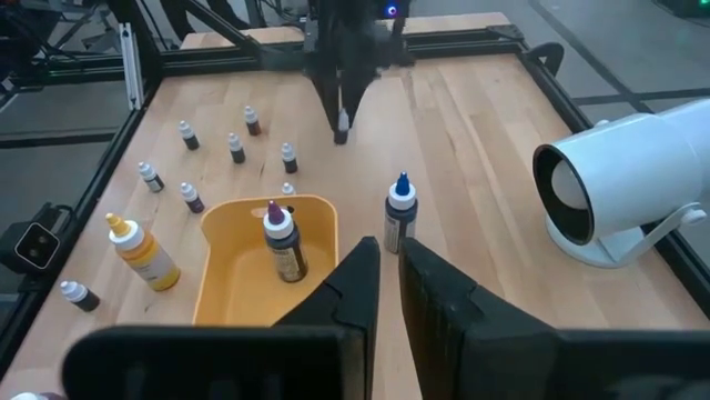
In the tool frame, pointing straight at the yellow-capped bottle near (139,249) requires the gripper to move down.
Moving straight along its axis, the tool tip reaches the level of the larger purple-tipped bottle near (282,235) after 21.8 cm.
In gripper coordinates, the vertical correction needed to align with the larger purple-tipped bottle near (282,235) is 9.9 cm down.
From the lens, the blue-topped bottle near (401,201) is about 36.6 cm away.
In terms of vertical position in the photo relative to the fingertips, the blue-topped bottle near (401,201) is further up.
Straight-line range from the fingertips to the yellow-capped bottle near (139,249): 33.6 cm.
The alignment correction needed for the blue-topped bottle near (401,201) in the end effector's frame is 3.7 cm right and 7.6 cm down.
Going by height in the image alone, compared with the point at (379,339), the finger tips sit higher.
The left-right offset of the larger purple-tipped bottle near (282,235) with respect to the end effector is 8.0 cm left.
